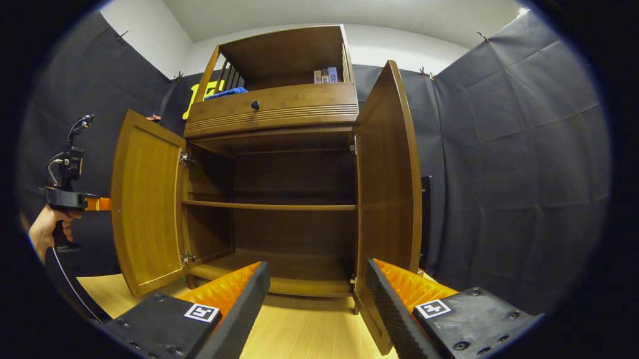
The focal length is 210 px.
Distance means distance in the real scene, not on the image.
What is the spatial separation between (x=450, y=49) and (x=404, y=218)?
2491 mm

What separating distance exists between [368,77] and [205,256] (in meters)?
1.497

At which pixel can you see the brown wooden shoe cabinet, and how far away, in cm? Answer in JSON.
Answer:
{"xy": [272, 108], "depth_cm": 54.0}

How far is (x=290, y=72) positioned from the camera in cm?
94.7

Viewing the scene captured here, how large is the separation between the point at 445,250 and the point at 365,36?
7.169 ft

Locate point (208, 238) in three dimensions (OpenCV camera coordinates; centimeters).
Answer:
(-44.2, 27.5, 68.2)

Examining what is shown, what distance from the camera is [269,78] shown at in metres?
0.992

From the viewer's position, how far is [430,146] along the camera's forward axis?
108.7 centimetres

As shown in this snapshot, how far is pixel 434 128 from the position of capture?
3.613ft

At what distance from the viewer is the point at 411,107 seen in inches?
44.36

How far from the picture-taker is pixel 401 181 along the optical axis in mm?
229

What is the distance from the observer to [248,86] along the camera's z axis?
99.8 centimetres

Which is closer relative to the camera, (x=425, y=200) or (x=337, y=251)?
(x=425, y=200)

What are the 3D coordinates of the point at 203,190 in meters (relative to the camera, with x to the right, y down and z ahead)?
(-0.436, 0.052, 0.662)

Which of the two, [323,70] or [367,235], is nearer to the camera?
[367,235]

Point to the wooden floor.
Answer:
(305, 349)

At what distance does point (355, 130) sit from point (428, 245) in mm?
365

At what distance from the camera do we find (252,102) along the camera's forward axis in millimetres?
550

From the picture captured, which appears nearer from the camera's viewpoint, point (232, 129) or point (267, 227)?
point (232, 129)
